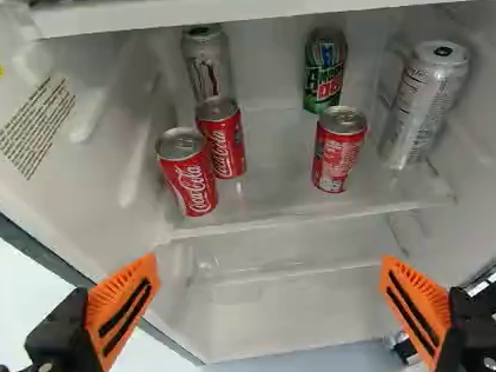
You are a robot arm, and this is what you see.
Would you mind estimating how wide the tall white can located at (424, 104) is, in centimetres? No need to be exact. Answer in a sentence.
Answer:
The width across the tall white can located at (424, 104) works out to 6 cm.
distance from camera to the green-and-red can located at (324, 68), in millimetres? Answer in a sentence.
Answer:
In camera coordinates, the green-and-red can located at (324, 68) has a depth of 429 mm.
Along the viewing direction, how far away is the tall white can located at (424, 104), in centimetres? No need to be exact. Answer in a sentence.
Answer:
The distance from the camera to the tall white can located at (424, 104) is 32 cm.
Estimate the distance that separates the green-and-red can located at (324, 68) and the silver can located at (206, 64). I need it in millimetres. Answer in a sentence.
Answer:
Measured in 3D, the distance from the green-and-red can located at (324, 68) to the silver can located at (206, 64) is 177 mm.
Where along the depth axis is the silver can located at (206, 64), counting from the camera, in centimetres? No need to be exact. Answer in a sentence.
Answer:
The estimated depth of the silver can located at (206, 64) from the camera is 38 cm.
